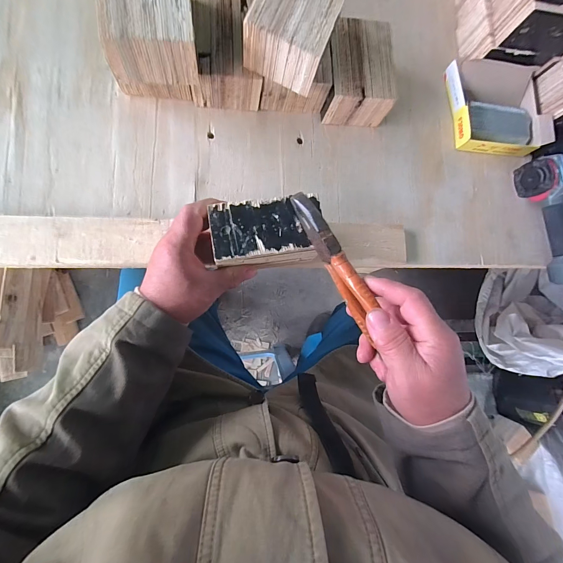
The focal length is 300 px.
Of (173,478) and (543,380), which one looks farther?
(543,380)

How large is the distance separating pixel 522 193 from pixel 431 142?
6.53 inches

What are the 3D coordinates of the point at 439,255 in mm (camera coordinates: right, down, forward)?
(246, -40, 466)

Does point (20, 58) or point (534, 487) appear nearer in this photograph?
point (20, 58)

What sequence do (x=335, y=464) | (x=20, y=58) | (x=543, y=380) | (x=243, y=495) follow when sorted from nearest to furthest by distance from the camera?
(x=243, y=495) → (x=335, y=464) → (x=20, y=58) → (x=543, y=380)

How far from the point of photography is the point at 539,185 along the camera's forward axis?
17.94 inches

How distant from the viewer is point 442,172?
0.484 metres

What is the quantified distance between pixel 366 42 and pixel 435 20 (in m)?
0.210

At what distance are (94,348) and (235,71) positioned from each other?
14.33 inches

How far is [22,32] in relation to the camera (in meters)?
0.407

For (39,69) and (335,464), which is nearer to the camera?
(335,464)

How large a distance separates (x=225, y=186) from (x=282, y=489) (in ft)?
1.198

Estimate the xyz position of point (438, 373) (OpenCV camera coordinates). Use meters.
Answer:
(0.123, 0.072, 0.236)

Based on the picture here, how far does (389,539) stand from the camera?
0.570 ft

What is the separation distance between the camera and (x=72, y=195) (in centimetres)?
39.3

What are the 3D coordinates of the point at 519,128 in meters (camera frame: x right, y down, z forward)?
(0.383, -0.246, 0.483)

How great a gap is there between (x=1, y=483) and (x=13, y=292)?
778mm

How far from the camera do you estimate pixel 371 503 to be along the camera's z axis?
193 millimetres

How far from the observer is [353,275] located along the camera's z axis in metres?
0.282

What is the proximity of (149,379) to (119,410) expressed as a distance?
0.118 feet

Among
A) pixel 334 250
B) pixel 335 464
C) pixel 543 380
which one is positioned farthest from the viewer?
pixel 543 380

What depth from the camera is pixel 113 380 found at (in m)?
0.278

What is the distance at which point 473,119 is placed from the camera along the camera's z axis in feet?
1.529
